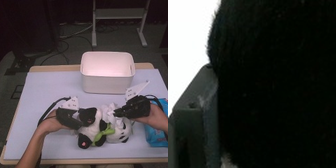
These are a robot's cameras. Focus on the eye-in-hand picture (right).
(1) Checking: how far is the spot at x=191, y=144 from my camera right now (cm)? Reply in plain English.
Solution: The depth is 7.7 centimetres.
(2) Checking: how far is the spot at x=265, y=167 from my camera right now (cm)? Reply in plain English.
Solution: The depth is 8.7 centimetres.
(3) Checking: how far is the spot at x=259, y=155 from my camera right now (cm)? Reply in plain English.
Solution: The depth is 8.6 centimetres.
